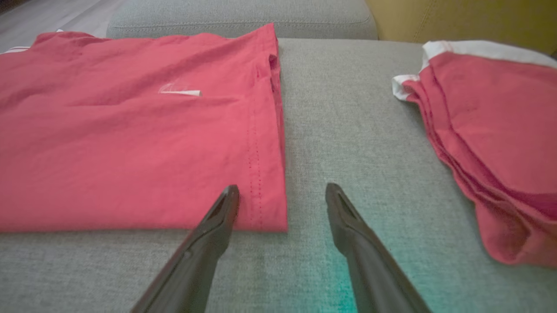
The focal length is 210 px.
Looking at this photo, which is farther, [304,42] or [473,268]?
[304,42]

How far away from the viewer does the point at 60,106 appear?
5.77 inches

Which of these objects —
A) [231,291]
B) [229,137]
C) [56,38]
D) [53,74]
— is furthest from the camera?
[56,38]

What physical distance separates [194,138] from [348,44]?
0.220 metres

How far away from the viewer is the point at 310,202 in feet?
0.373

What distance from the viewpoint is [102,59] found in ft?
0.627

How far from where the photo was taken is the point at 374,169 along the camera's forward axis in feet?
0.419

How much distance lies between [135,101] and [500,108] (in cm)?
23.5

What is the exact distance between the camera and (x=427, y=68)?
146 mm

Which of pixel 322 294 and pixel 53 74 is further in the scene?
pixel 53 74

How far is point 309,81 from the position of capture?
0.594 ft

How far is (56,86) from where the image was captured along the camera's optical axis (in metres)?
0.164

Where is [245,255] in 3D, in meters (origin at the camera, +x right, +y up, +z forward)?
(-0.015, -0.038, 0.098)

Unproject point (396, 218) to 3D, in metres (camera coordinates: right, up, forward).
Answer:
(0.061, -0.023, 0.110)

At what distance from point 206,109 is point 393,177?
12.7 centimetres

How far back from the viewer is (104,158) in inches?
4.81

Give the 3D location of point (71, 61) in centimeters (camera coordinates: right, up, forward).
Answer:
(-19.2, 10.4, 18.9)

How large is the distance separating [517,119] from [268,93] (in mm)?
153

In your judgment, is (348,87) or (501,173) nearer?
(501,173)

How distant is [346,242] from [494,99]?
5.54 inches

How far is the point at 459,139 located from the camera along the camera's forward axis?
12.8 centimetres

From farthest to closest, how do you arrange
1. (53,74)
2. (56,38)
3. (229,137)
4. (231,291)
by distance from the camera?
(56,38)
(53,74)
(229,137)
(231,291)

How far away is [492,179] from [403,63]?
15.8 centimetres
